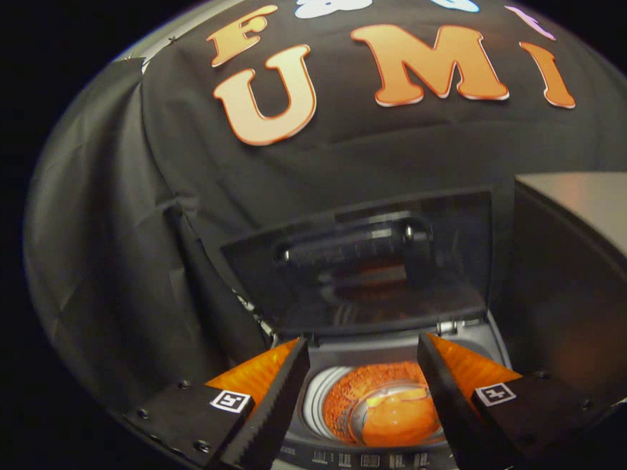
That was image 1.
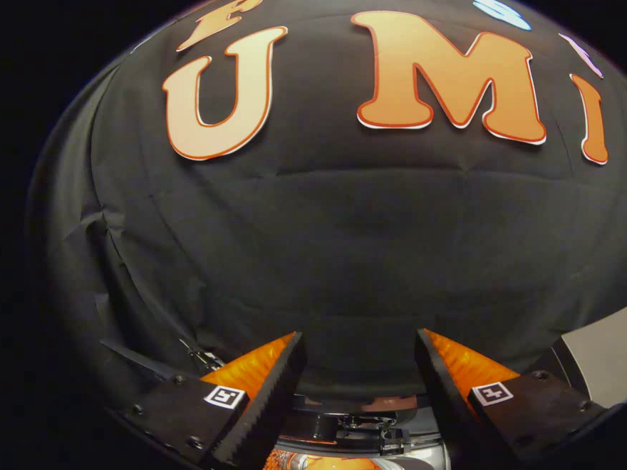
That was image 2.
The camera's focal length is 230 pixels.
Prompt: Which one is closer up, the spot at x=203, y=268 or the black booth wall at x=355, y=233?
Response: black booth wall at x=355, y=233

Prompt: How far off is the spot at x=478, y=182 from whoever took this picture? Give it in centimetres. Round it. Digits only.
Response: 32

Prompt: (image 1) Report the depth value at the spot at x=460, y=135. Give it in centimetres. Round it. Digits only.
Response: 45

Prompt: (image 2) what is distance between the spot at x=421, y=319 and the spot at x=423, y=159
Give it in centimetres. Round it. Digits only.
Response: 40

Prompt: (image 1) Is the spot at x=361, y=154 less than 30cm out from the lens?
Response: No

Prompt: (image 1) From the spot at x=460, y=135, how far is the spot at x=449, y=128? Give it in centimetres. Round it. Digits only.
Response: 4

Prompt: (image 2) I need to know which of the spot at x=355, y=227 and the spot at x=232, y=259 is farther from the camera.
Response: spot at x=232, y=259

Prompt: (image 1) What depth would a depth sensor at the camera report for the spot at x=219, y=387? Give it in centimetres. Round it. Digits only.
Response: 8

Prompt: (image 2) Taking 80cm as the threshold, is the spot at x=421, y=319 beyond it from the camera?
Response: No

